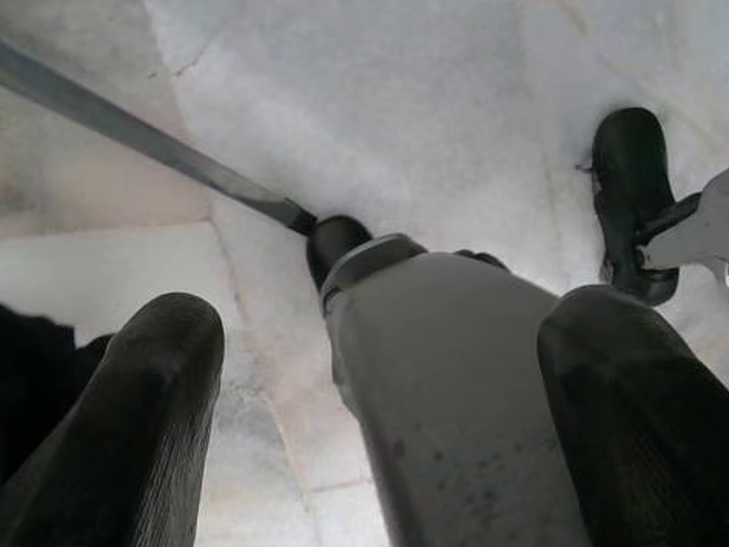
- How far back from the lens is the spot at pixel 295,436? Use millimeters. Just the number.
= 609
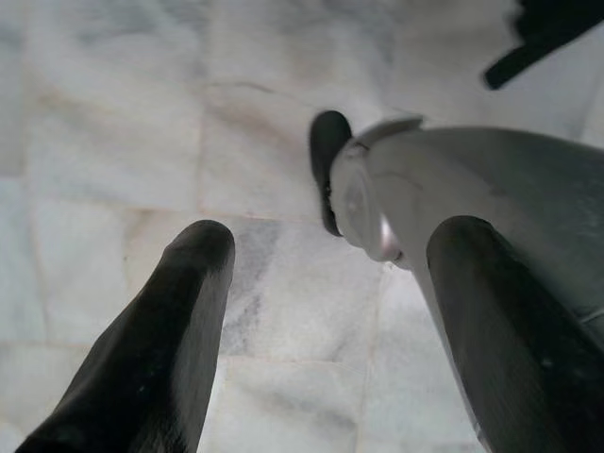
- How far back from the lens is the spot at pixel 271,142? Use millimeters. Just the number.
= 562
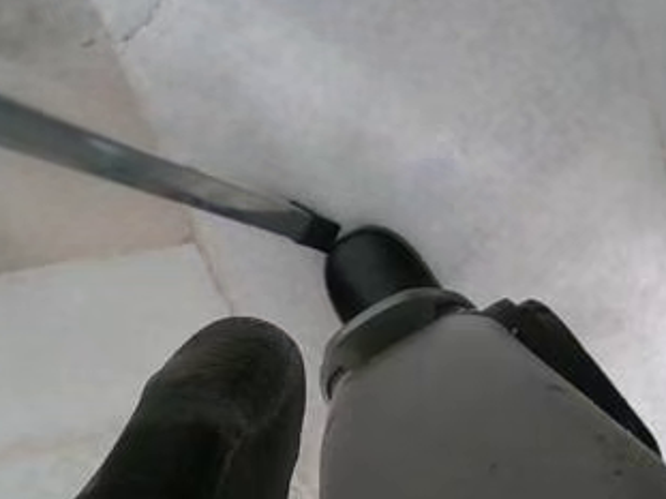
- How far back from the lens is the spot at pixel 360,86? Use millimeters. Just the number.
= 571
